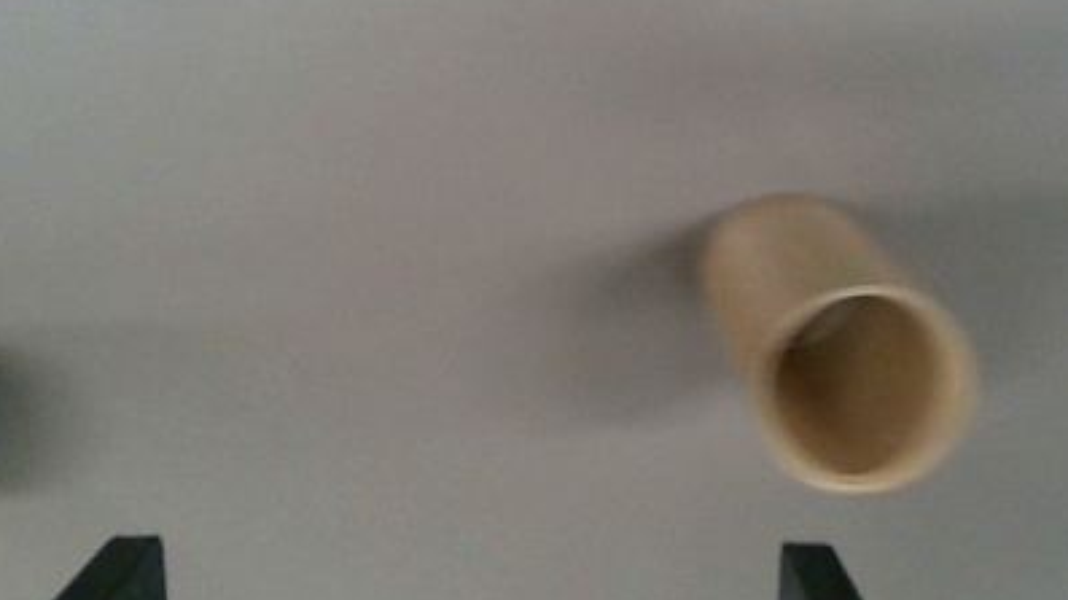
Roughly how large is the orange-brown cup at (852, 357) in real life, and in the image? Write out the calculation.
Actual size ≈ 13.9 cm
Opposite edges: (776, 196), (910, 480)
Size in pixels = √((910 - 776)² + (480 - 196)²) = 314 px
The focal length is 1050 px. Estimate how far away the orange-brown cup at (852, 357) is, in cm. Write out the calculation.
Distance = focal length × actual size / size in pixels = 1050 × 13.9 / 314 = 46.5 cm
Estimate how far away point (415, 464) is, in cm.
51.8
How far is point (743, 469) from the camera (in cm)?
52.1
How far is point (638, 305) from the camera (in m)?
0.498
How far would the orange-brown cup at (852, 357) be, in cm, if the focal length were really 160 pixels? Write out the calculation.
Distance = focal length × actual size / size in pixels = 160 × 13.9 / 314 = 7.1 cm
